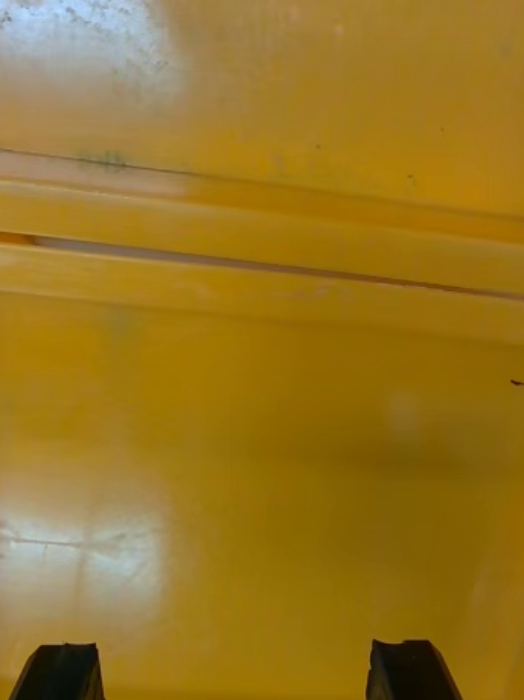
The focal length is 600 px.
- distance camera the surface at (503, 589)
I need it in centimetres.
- approx. 30.6 centimetres
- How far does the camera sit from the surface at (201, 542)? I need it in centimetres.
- approx. 28.5 centimetres
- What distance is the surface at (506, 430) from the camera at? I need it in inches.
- approx. 10.9 inches
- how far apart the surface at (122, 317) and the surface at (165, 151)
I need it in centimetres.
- approx. 6.8 centimetres
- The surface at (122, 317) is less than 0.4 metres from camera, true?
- yes
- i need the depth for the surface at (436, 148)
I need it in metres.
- approx. 0.235 metres
